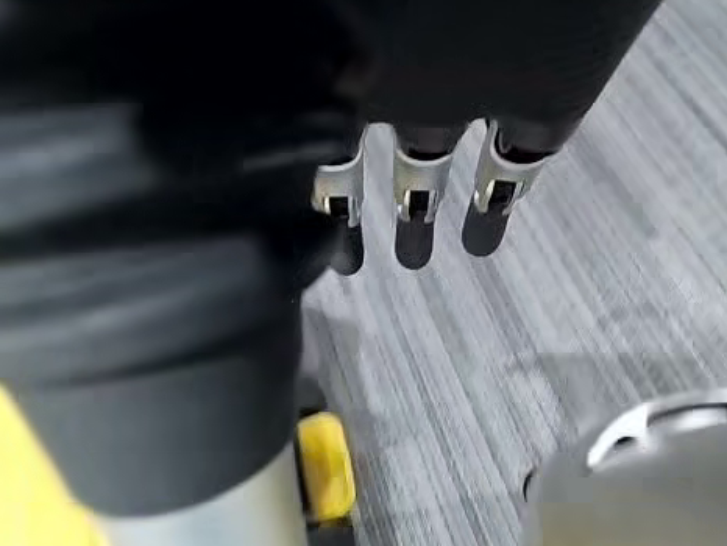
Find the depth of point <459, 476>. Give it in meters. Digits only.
0.533
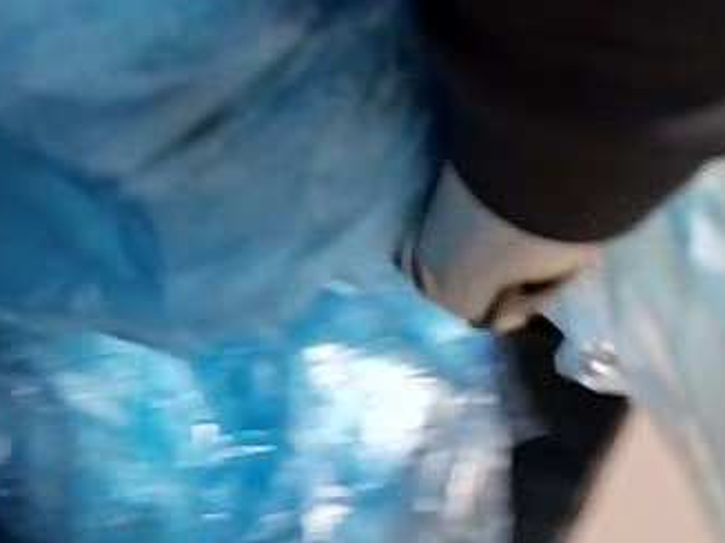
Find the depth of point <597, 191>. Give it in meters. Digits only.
0.086
